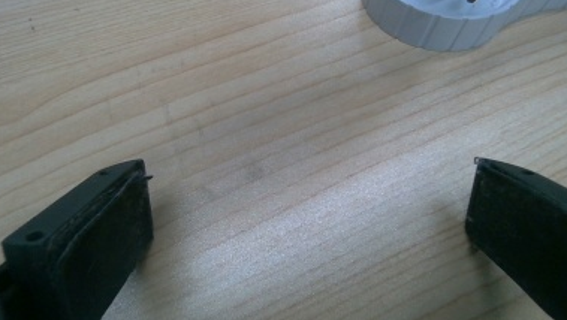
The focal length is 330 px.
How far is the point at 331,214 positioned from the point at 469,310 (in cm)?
4.4

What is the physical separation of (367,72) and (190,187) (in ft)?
0.251

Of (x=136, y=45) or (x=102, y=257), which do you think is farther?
(x=136, y=45)

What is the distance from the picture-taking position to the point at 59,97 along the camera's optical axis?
11.5cm

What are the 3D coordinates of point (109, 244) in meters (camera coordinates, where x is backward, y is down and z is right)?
(-0.067, 0.018, -0.036)

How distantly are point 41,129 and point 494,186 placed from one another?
0.138 metres

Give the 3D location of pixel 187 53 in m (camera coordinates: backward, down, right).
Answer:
(-0.125, -0.042, -0.038)

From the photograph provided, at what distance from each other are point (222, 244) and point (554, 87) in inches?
5.15

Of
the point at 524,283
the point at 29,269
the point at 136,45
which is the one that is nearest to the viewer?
the point at 29,269

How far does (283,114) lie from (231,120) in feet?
0.060

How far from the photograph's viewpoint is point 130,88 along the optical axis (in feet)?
0.385

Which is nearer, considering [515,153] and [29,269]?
[29,269]

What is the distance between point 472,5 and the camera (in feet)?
0.391

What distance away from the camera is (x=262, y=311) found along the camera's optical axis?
0.087 meters

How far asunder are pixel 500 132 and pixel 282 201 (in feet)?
0.259

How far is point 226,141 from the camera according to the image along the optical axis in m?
0.109

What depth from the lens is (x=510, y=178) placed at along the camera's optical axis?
0.073m

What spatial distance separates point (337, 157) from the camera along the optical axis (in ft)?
0.351

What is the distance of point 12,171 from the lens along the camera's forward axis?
10.2 centimetres

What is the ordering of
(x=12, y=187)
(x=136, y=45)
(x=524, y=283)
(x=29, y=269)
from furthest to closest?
(x=136, y=45), (x=12, y=187), (x=524, y=283), (x=29, y=269)

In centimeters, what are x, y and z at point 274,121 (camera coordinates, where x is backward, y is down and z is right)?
(-11.3, -1.3, -0.3)

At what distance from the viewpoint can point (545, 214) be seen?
0.214ft

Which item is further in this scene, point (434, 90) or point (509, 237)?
point (434, 90)
